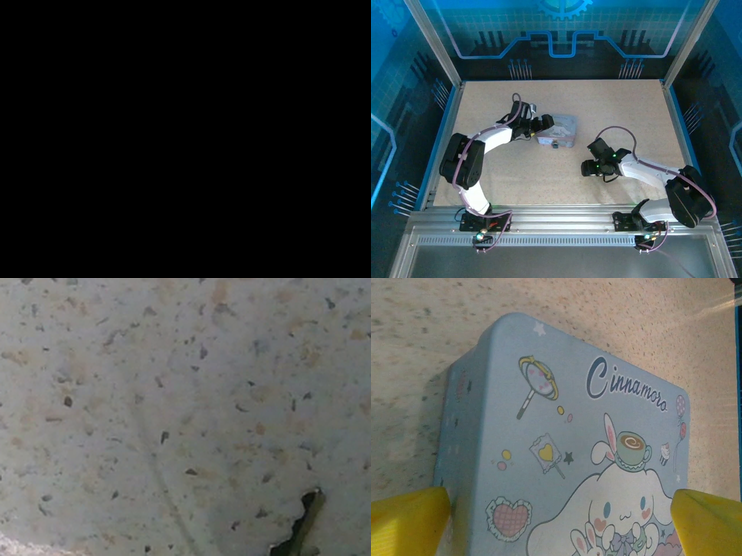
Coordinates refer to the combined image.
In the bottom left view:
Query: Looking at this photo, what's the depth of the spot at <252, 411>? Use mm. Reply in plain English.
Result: Measured from the camera, the spot at <252, 411> is 111mm away.
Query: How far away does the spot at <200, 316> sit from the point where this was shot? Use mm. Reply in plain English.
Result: From the viewpoint of this photo, the spot at <200, 316> is 111mm away.
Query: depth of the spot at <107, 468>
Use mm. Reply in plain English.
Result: Looking through the camera, the spot at <107, 468> is about 120mm away.
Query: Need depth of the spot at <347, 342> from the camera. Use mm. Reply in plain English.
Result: The spot at <347, 342> has a depth from the camera of 105mm.
